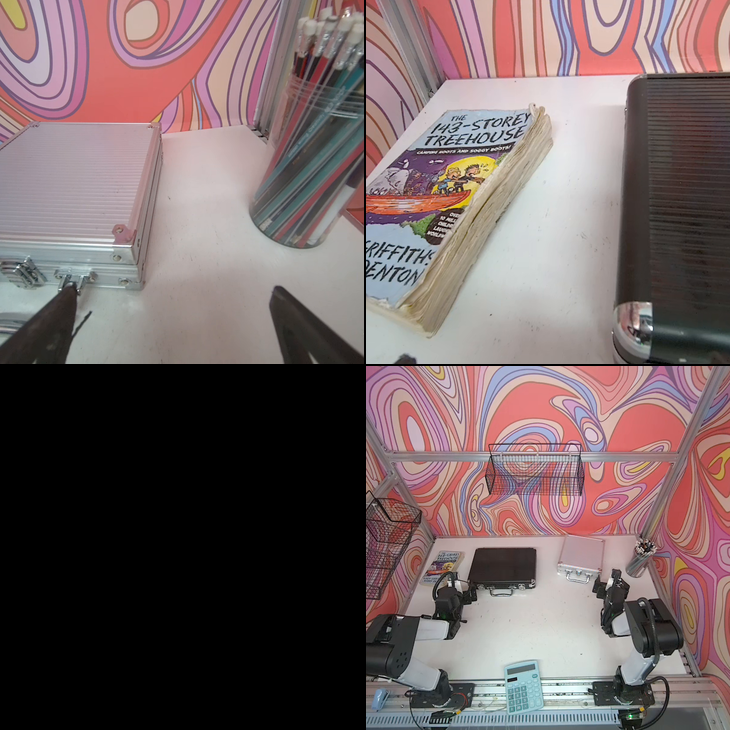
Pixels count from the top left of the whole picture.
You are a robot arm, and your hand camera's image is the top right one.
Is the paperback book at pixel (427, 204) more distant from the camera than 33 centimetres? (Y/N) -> N
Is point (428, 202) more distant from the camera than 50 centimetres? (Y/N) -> N
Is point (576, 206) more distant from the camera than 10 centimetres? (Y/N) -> Y
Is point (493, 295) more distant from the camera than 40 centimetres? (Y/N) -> N
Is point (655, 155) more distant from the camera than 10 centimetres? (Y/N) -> Y
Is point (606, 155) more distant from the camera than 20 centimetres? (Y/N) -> Y
